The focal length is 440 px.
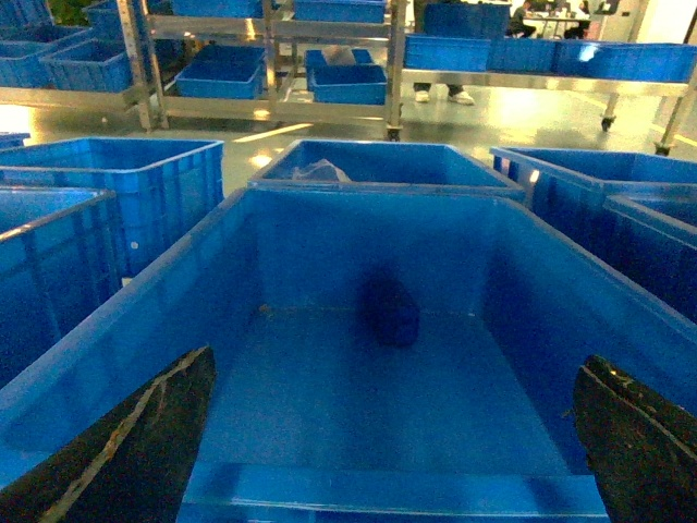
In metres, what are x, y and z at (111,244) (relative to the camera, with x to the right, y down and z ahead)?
(-0.275, -0.031, 0.489)

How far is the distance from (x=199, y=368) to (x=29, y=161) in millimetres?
937

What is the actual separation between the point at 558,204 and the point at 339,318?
38.4 cm

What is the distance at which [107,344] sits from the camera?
0.216m

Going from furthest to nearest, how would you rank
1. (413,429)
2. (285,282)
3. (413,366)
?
(285,282), (413,366), (413,429)

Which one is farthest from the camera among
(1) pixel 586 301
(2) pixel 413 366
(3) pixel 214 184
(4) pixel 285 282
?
(3) pixel 214 184

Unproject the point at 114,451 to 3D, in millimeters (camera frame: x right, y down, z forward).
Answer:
(-38, 28, 69)

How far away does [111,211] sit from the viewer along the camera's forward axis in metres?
0.484

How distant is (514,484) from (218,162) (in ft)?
3.058

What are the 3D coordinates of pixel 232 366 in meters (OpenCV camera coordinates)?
(-0.130, 0.098, 0.456)

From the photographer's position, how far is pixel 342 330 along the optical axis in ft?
1.720

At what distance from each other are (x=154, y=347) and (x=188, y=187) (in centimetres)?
58.9

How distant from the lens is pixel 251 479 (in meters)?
0.147

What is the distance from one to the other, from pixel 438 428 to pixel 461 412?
0.103 ft

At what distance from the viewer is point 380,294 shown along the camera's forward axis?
0.529m

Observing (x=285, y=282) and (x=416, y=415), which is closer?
(x=416, y=415)

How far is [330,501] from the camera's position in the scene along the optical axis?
0.141 meters

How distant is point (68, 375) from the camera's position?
0.612 feet

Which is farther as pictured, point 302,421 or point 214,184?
point 214,184

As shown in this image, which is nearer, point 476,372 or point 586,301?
point 586,301

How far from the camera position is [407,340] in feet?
1.611

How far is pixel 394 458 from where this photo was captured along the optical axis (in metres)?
0.361

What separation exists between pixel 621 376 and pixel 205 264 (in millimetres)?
326
